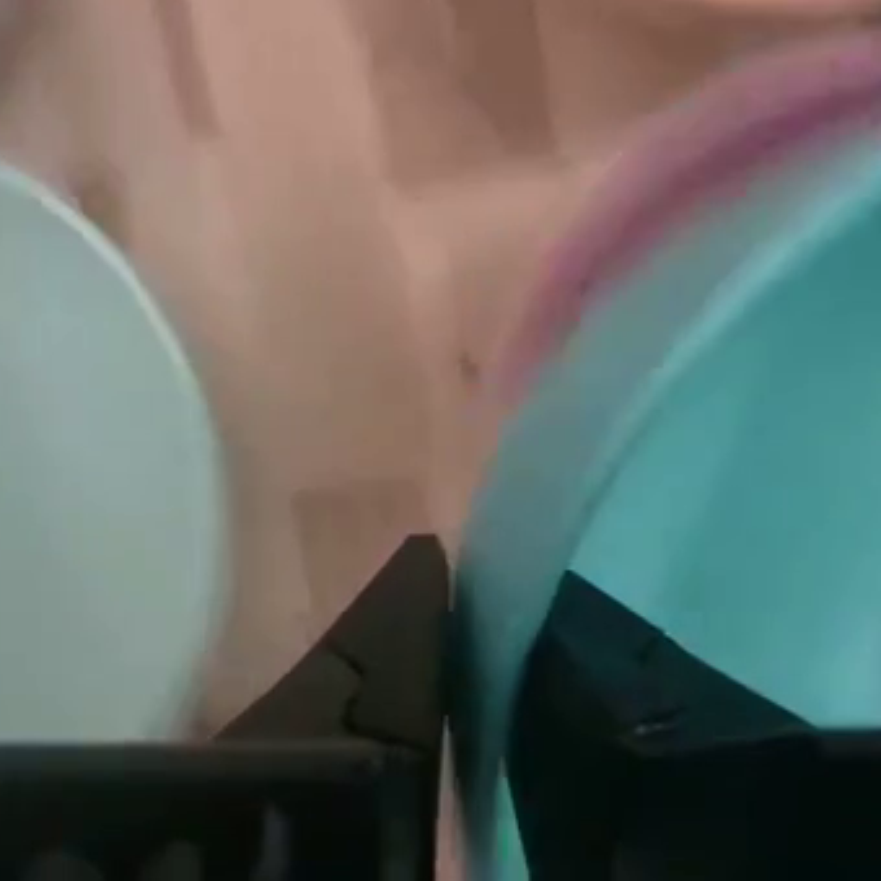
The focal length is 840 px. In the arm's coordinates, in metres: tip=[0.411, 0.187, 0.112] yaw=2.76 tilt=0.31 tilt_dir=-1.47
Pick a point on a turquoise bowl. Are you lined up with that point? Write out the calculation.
Turquoise bowl: pixel (853, 441)
Going straight down, the gripper lands at: (477, 450)
Error right in the image ≈ 0.053 m
Error up in the image ≈ 0.015 m
Image right, in the arm's axes = (cos(yaw), sin(yaw)) = (cos(2.76), sin(2.76)) = (-0.928, 0.372)
Image up, in the arm's axes = (-sin(yaw), cos(yaw)) = (-0.372, -0.928)
Move = error right × image right + error up × image up = 0.053 × (-0.928, 0.372) + 0.015 × (-0.372, -0.928) = (-0.055, 0.006) m
Goal = tip + move = (0.411, 0.187) + (-0.055, 0.006) = (0.356, 0.193) m
Distance to move = √((-0.055)² + 0.006²) = 0.055 m
Lined up (within 0.02 m)? 0.055 ≥ 0.02, so no
